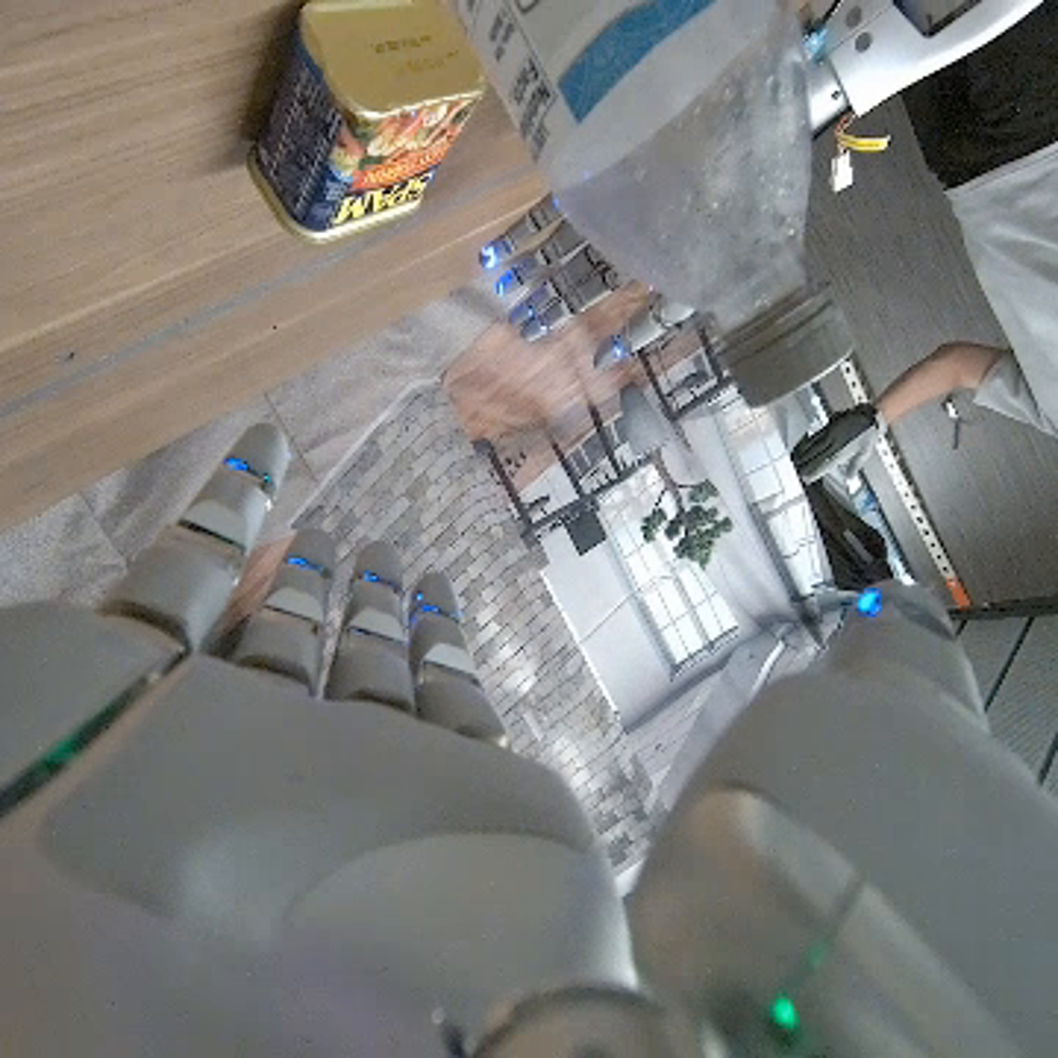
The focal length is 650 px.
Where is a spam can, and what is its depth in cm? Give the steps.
Pixel: (383, 83)
Edges: (281, 87), (447, 146)
Size in pixels = sqrt((447 - 281)^2 + (146 - 87)^2) = 176 px
True size ≈ 8.3 cm
Distance = focal length * true size / size in pixels = 650 * 8.3 / 176 = 30.7 cm
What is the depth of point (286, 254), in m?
0.48
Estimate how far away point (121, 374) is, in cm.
48.4
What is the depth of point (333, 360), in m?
0.83
